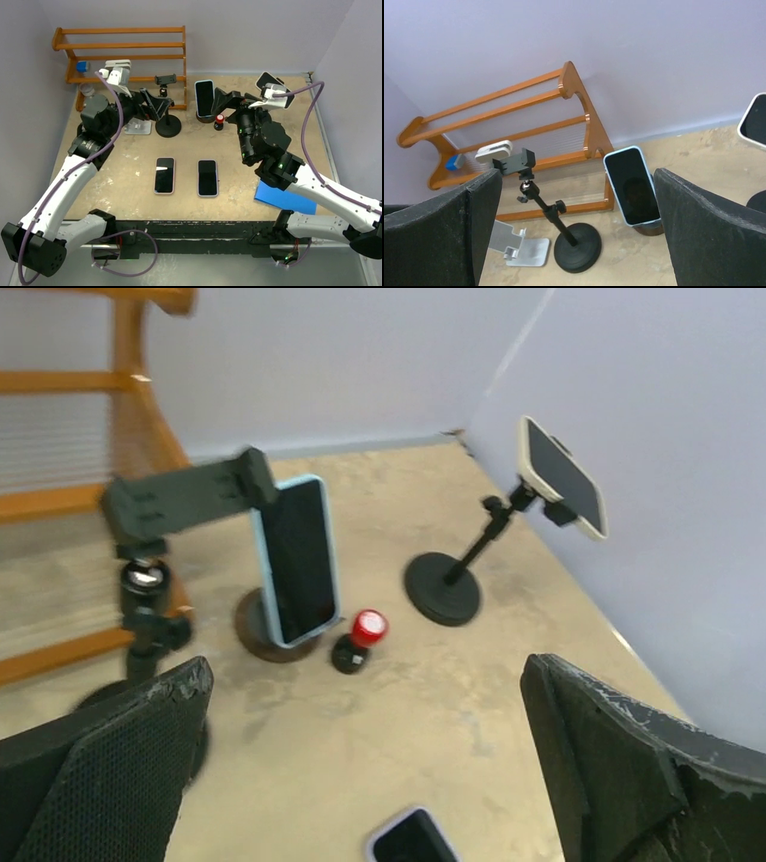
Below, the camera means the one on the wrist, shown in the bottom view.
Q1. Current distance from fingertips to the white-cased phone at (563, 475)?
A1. 41.5 cm.

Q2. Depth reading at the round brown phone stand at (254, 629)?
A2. 51.8 cm.

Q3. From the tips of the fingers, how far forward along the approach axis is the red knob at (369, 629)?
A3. 21.9 cm.

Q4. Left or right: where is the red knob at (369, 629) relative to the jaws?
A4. Left.

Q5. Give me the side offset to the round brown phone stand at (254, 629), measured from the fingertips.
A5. 14.3 cm left.

